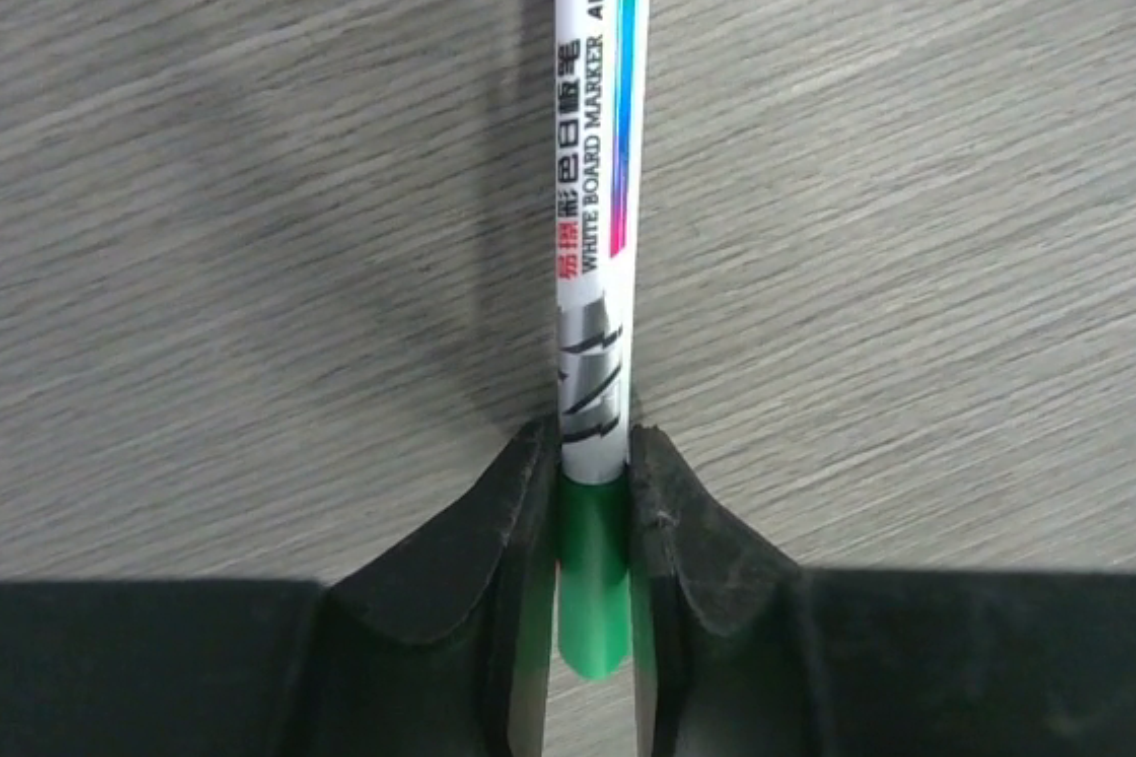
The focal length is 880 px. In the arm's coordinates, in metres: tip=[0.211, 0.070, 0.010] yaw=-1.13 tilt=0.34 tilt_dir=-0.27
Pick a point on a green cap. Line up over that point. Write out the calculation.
Green cap: at (593, 508)
Where the gripper would land: (586, 441)
Gap right in the picture ≈ -0.002 m
Gap up in the picture ≈ 0.002 m
Picture right, in the arm's axes = (cos(yaw), sin(yaw)) = (cos(-1.13), sin(-1.13)) = (0.427, -0.904)
Picture up, in the arm's axes = (-sin(yaw), cos(yaw)) = (0.904, 0.427)
Move = gap right × picture right + gap up × picture up = -0.002 × (0.427, -0.904) + 0.002 × (0.904, 0.427) = (0.001, 0.003) m
Goal = tip + move = (0.211, 0.070) + (0.001, 0.003) = (0.212, 0.073) m
Distance to move = √(0.001² + 0.003²) = 0.003 m
Lined up before the move (within 0.02 m)? 0.003 < 0.02, so yes
